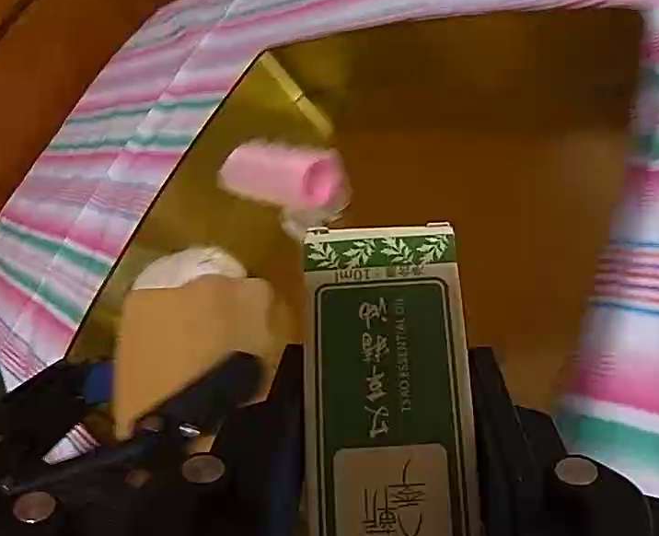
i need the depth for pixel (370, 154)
Approx. 0.338 meters.
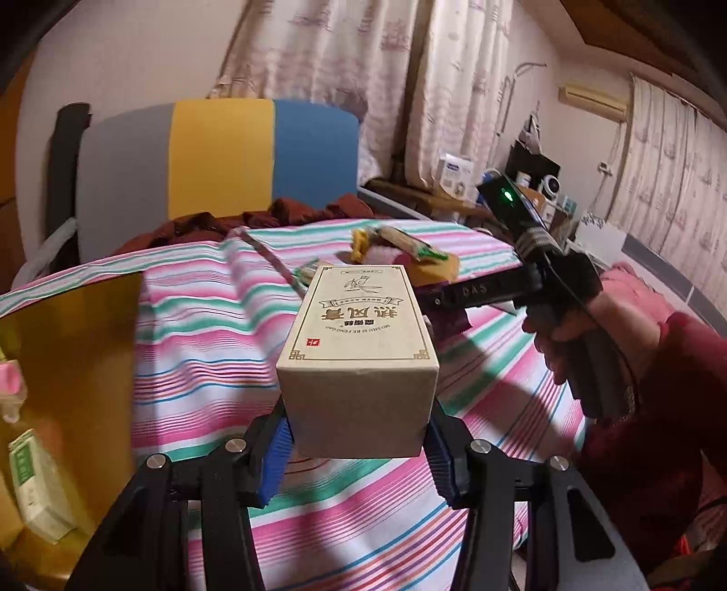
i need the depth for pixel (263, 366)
Approx. 0.232 meters.
